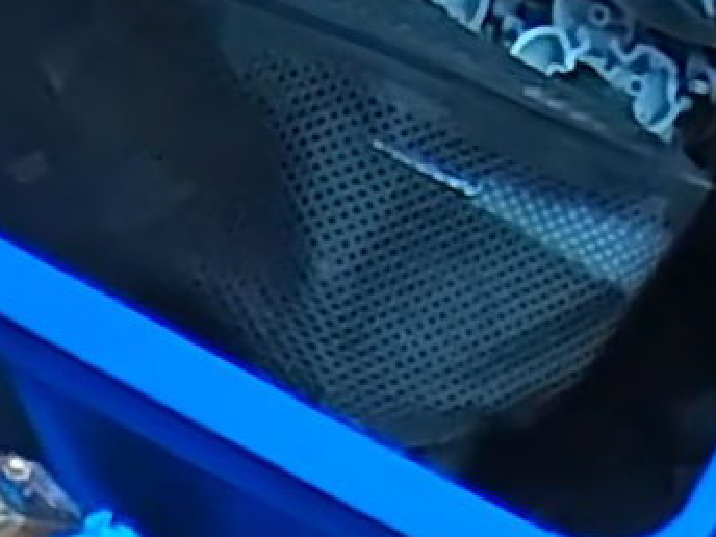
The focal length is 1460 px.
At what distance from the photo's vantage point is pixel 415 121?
450mm

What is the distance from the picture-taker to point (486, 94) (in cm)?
45.0

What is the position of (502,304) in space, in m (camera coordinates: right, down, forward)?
(0.046, 0.012, 0.466)

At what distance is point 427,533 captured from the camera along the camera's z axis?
0.37m

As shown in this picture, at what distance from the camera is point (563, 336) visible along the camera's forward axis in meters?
0.47

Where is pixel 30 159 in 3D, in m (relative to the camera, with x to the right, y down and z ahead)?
(-0.097, -0.033, 0.455)

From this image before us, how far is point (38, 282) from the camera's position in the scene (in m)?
0.42

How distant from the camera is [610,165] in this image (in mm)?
471

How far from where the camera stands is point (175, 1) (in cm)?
45.1

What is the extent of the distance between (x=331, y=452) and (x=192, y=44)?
0.14 metres

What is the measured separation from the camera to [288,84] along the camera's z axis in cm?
44.6

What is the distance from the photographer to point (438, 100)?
0.45 metres

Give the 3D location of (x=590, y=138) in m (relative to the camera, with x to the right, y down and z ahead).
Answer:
(0.075, -0.042, 0.468)
